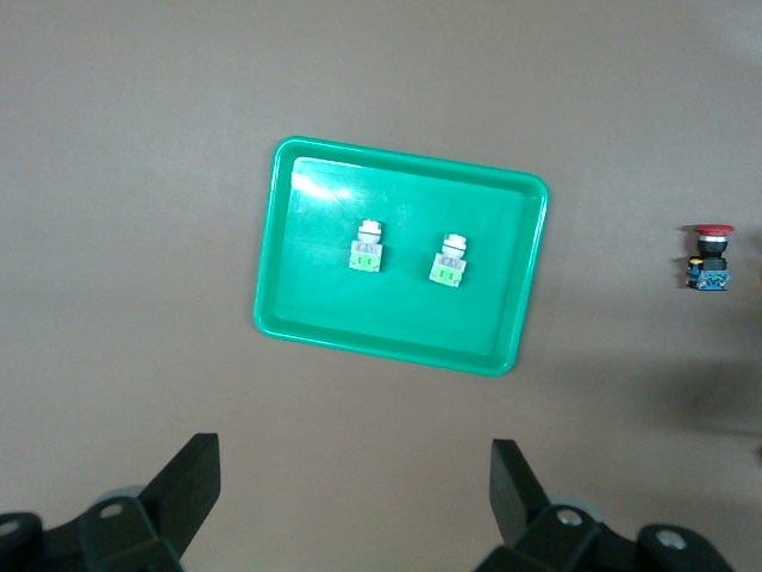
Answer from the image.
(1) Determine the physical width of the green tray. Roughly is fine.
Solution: It measures about 34 cm.
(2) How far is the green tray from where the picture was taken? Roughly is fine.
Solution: Close to 60 cm.
